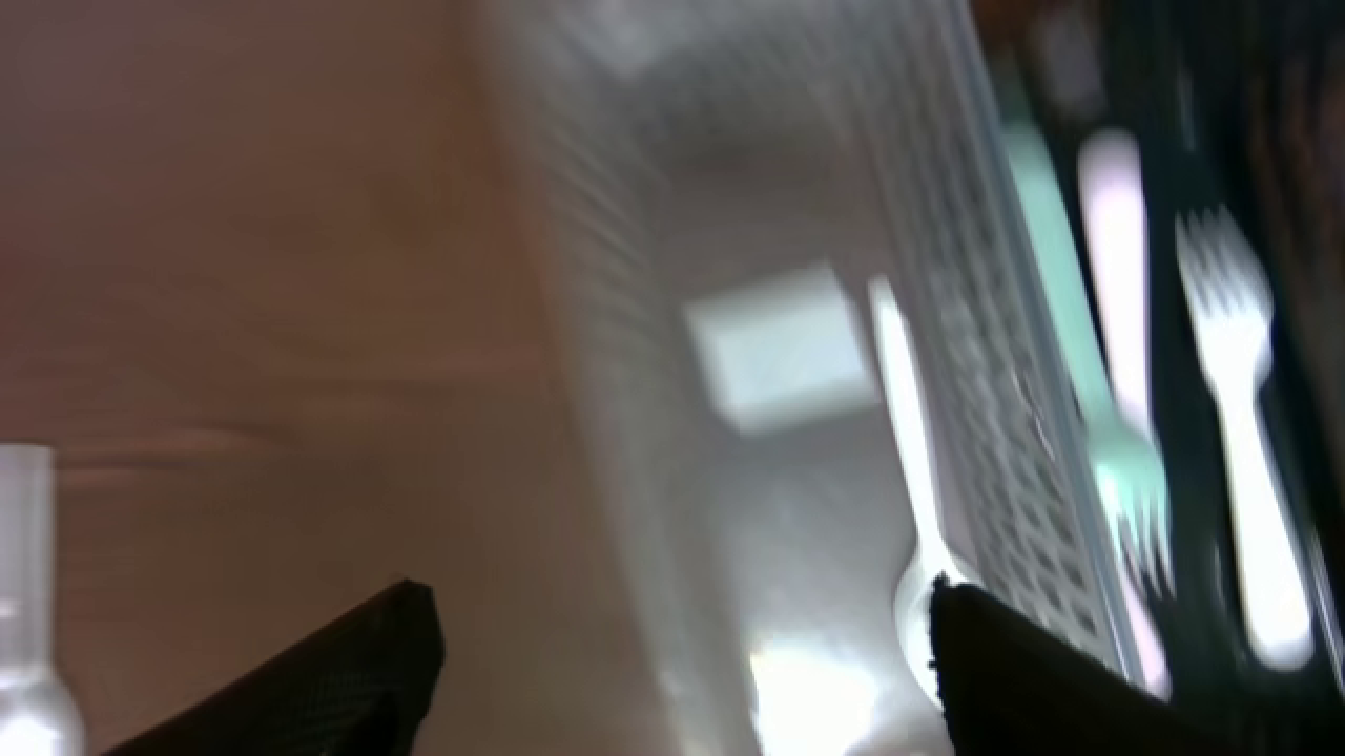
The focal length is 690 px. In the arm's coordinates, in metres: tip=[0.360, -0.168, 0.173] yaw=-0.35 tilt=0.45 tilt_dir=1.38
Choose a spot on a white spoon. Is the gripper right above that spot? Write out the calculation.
White spoon: pixel (936, 563)
Spot straight below the gripper: (709, 457)
Offset right in the picture ≈ 0.091 m
Offset up in the picture ≈ -0.041 m
Picture right, in the arm's axes = (cos(yaw), sin(yaw)) = (cos(-0.35), sin(-0.35)) = (0.939, -0.343)
Picture up, in the arm's axes = (-sin(yaw), cos(yaw)) = (0.343, 0.939)
Move = offset right × picture right + offset up × picture up = 0.091 × (0.939, -0.343) + (-0.041) × (0.343, 0.939) = (0.071, -0.070) m
Target = tip + move = (0.360, -0.168) + (0.071, -0.070) = (0.431, -0.238) m
Distance to move = √(0.071² + (-0.070)²) = 0.100 m
Lined up (within 0.02 m)? 0.100 ≥ 0.02, so no
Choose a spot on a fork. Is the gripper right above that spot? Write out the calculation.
Fork: pixel (1230, 305)
Spot straight below the gripper: (709, 457)
Offset right in the picture ≈ 0.190 m
Offset up in the picture ≈ 0.061 m
Picture right, in the arm's axes = (cos(yaw), sin(yaw)) = (cos(-0.35), sin(-0.35)) = (0.939, -0.343)
Picture up, in the arm's axes = (-sin(yaw), cos(yaw)) = (0.343, 0.939)
Move = offset right × picture right + offset up × picture up = 0.190 × (0.939, -0.343) + 0.061 × (0.343, 0.939) = (0.199, -0.008) m
Target = tip + move = (0.360, -0.168) + (0.199, -0.008) = (0.559, -0.176) m
Distance to move = √(0.199² + (-0.008)²) = 0.199 m
Lined up (within 0.02 m)? 0.199 ≥ 0.02, so no
